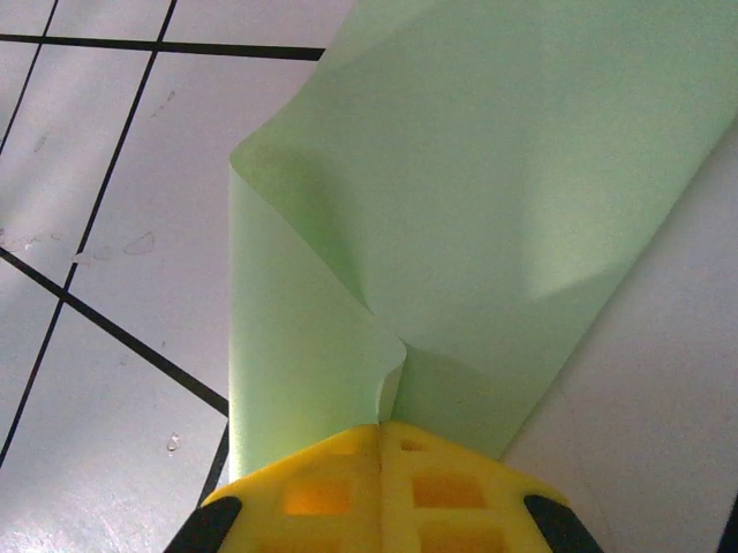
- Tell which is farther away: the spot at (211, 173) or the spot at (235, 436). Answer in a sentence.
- The farther one is the spot at (211, 173).
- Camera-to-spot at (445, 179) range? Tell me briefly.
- Depth: 98 millimetres.
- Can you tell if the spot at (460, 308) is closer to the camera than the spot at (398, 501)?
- Nope.
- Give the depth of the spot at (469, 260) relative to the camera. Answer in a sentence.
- I'd say 92 millimetres.
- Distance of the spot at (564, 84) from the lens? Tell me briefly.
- Around 89 millimetres.
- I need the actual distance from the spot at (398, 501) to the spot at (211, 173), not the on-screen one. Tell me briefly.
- approx 114 millimetres
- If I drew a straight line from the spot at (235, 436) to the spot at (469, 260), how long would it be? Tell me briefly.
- About 72 millimetres, straight-line.
